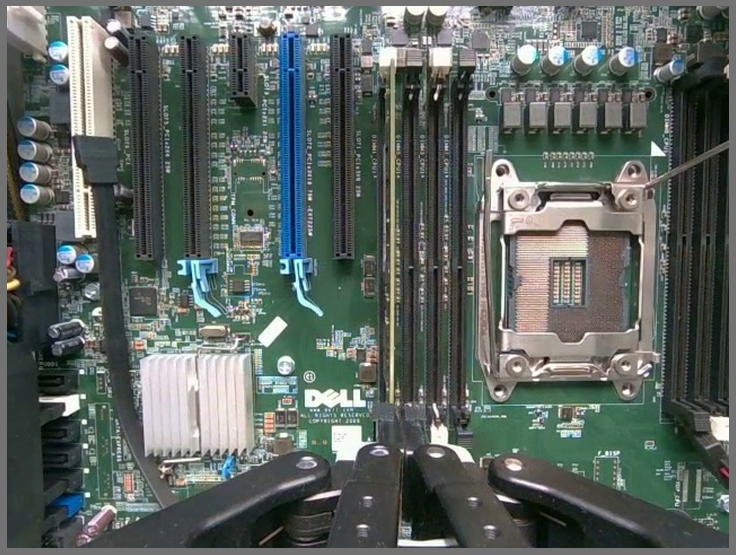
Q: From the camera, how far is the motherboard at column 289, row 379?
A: 19.2 cm.
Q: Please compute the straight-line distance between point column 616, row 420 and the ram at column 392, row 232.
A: 12.9 cm.
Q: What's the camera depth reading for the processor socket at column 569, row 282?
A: 18.7 cm.
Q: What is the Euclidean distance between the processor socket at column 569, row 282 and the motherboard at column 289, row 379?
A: 12.6 cm.
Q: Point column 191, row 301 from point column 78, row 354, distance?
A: 5.5 cm.
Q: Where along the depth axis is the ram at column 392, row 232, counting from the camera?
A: 18.3 cm.
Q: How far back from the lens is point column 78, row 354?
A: 19.2 cm.
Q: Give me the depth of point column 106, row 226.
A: 17.4 cm.
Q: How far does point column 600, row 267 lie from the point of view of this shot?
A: 18.7 cm.
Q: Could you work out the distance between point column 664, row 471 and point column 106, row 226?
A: 25.8 cm.
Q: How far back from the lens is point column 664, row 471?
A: 19.5 cm.
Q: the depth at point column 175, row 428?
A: 18.3 cm.
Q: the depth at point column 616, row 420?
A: 19.4 cm.
